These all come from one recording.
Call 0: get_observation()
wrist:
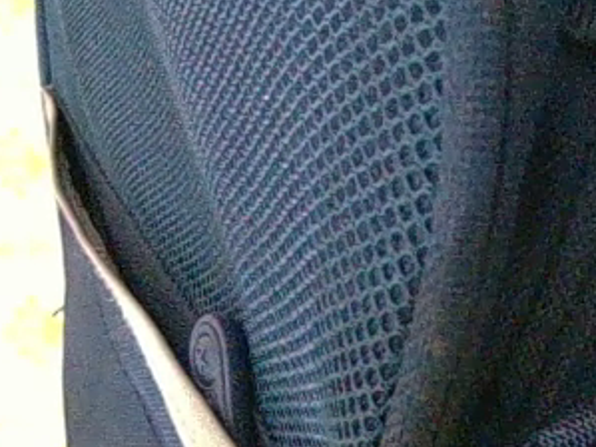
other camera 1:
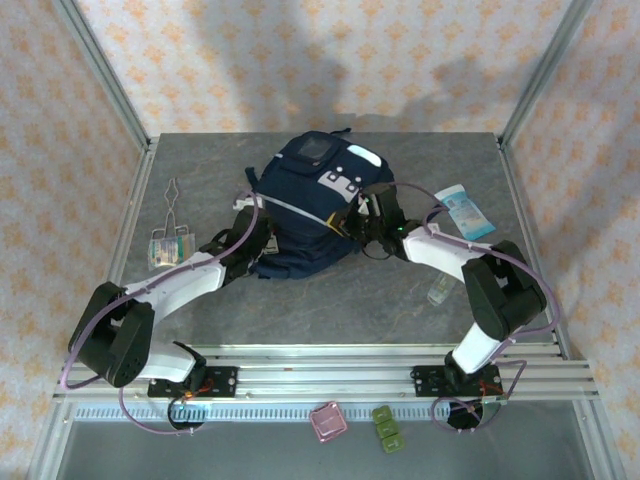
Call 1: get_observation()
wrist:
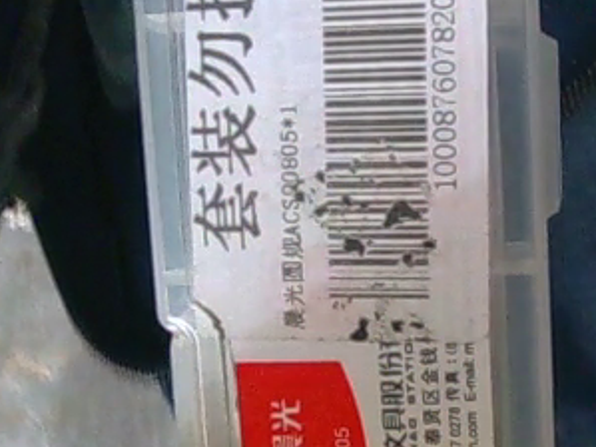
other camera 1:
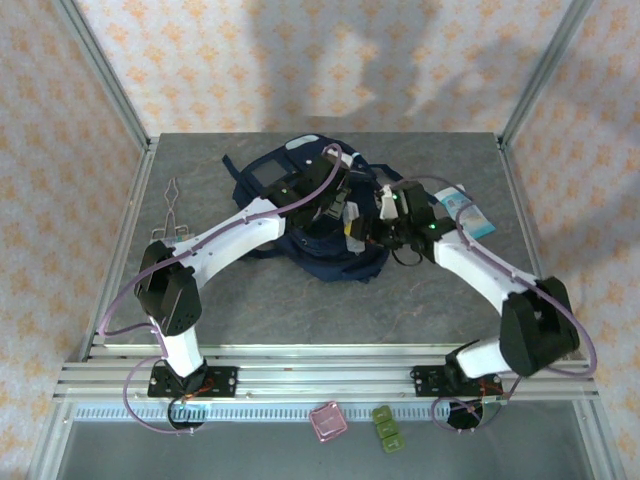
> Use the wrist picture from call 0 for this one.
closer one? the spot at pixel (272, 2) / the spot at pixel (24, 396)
The spot at pixel (272, 2) is the nearer one.
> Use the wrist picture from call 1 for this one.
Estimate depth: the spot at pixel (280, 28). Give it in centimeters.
7.7 centimeters.
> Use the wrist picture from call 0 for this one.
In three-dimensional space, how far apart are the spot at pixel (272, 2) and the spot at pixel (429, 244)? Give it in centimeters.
That's roughly 3.3 centimeters.
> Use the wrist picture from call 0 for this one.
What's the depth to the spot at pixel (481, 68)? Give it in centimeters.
Roughly 6.7 centimeters.
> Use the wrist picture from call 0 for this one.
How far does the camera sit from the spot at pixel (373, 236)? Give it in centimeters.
The depth is 7.6 centimeters.
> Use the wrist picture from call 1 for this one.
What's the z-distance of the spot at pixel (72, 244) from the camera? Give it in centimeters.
Close to 19.4 centimeters.
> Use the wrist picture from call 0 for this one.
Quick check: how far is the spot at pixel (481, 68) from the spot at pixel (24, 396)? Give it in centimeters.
It comes to 67.0 centimeters.
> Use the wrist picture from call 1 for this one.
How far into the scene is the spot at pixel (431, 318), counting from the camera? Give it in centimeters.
I'd say 7.4 centimeters.
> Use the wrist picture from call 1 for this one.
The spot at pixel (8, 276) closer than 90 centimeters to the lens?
yes
